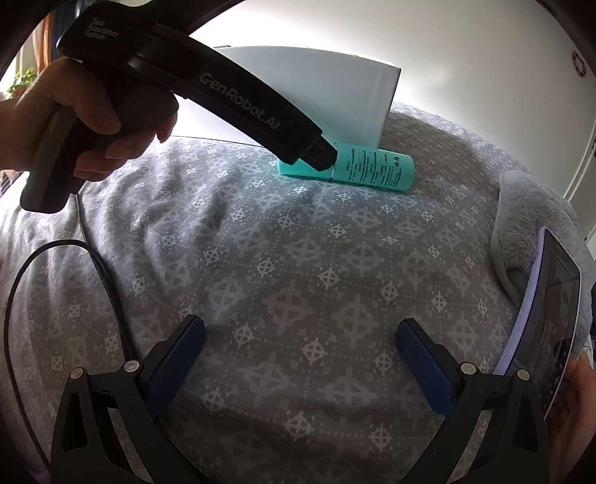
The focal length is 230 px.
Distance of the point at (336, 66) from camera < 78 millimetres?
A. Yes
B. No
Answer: B
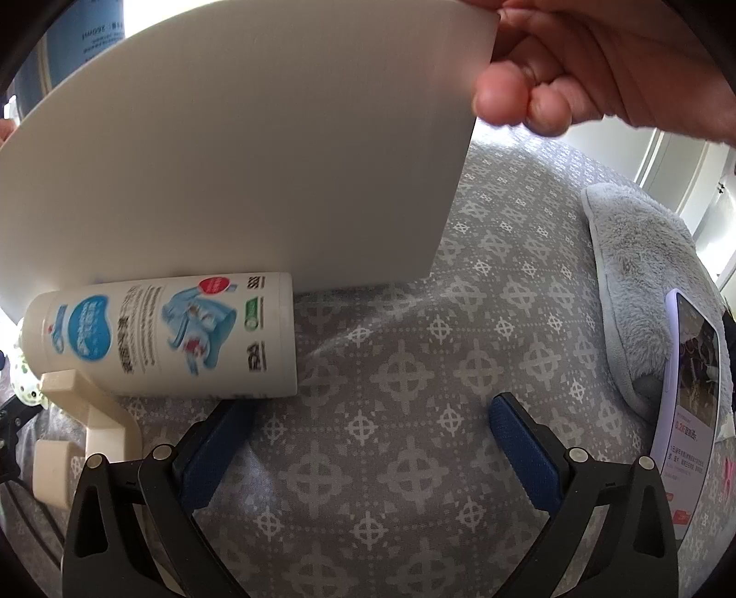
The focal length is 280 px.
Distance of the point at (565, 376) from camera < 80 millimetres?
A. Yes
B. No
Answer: B
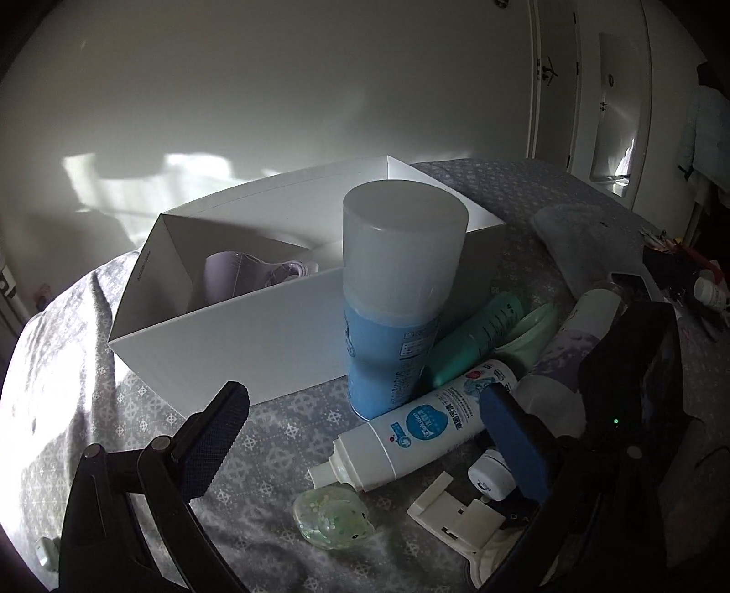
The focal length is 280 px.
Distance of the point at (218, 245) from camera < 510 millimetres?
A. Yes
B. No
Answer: A
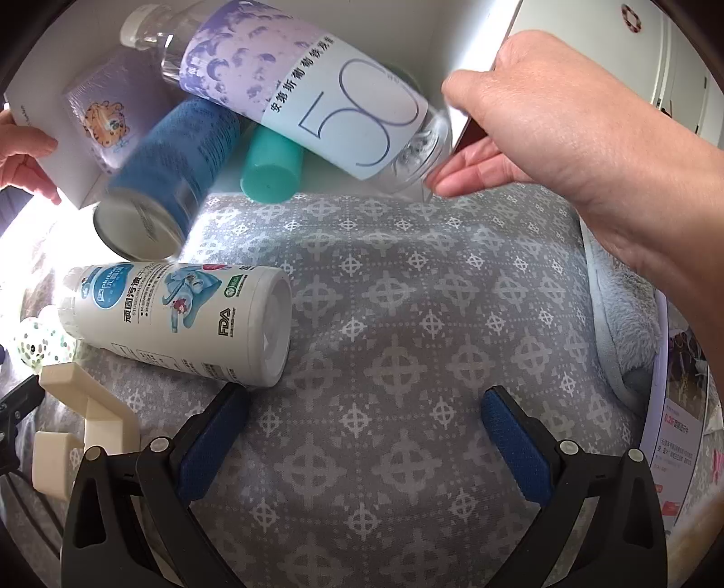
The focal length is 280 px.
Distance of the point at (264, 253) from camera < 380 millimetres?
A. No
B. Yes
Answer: B
